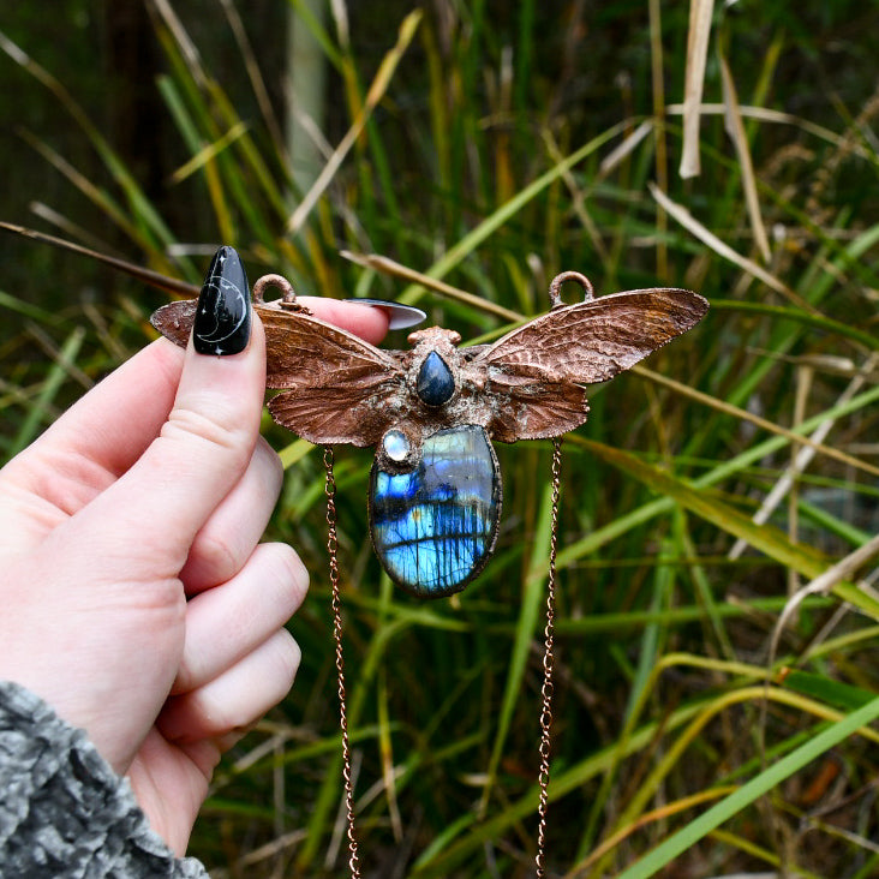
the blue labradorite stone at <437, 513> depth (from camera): 0.291m.
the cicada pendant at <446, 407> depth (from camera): 0.294m.
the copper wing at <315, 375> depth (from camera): 0.296m.
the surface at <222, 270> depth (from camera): 0.274m.
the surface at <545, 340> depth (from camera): 0.293m.
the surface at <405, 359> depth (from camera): 0.297m.
